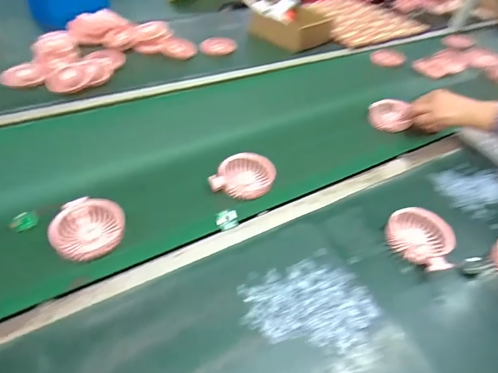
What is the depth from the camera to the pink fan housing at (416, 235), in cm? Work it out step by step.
Edges: (386, 239), (456, 239)
True size across the line of sight: about 10.9 cm
Apparent size = 456 - 386 = 70 px
Focal length: about 350 px
Distance = focal length * true size / apparent size = 350 * 10.9 / 70 = 54.5 cm
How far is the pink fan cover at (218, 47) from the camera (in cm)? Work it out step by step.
Edges: (199, 46), (237, 46)
True size across the line of sight: about 10.6 cm
Apparent size = 237 - 199 = 38 px
Distance = focal length * true size / apparent size = 350 * 10.6 / 38 = 97.6 cm
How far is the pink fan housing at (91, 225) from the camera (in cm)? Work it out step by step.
Edges: (47, 229), (125, 229)
True size across the line of sight: about 11.2 cm
Apparent size = 125 - 47 = 78 px
Distance = focal length * true size / apparent size = 350 * 11.2 / 78 = 50.3 cm
